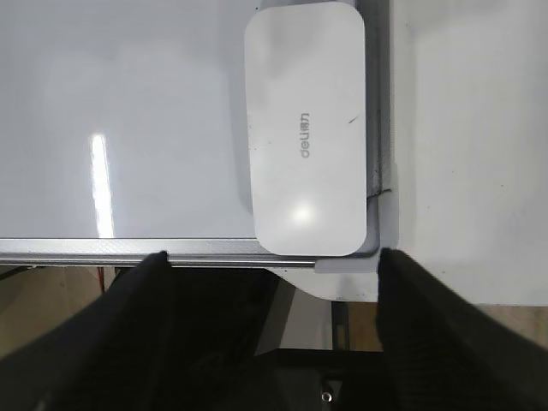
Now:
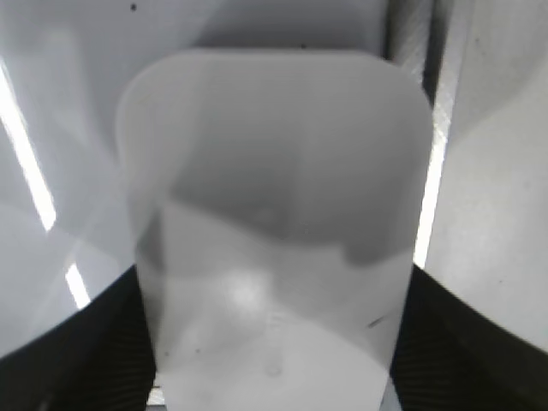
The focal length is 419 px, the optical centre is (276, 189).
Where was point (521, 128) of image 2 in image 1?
[437, 64]
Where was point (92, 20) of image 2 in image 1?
[241, 15]
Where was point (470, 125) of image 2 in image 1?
[410, 63]
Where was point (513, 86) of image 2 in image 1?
[427, 42]
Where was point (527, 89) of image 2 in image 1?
[435, 43]
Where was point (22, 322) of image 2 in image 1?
[170, 187]
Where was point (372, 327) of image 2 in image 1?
[351, 123]
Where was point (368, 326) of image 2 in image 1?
[349, 123]
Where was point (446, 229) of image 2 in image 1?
[409, 130]
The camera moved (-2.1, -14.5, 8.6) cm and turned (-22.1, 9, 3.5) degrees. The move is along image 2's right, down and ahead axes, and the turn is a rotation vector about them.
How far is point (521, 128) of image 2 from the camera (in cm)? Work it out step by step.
Same point in image 1: (437, 64)
Lens distortion: small
Without the rotation = (437, 64) rotated by (22.1, -9, -3.5) degrees = (377, -144)
Disparity in y = -144 − 128 = -272 px
Pixels from centre = -144 − 189 = -333 px
Depth = (focal length × move down − pixels from centre × move ahead) / disparity = (419 × (-14.5) − (-333) × 8.6) / (-272) = (-6075.5 − (-2863.8)) / (-272) = -3211.7 / (-272) = 11.8 cm
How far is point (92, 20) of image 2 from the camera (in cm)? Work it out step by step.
Same point in image 1: (241, 15)
Lens distortion: small
Without the rotation = (241, 15) rotated by (22.1, -9, -3.5) degrees = (131, -231)
Disparity in y = -231 − 20 = -251 px
Pixels from centre = -231 − 189 = -420 px
Depth = (focal length × move down − pixels from centre × move ahead) / disparity = (419 × (-14.5) − (-420) × 8.6) / (-251) = (-6075.5 − (-3612)) / (-251) = -2463.5 / (-251) = 9.8 cm
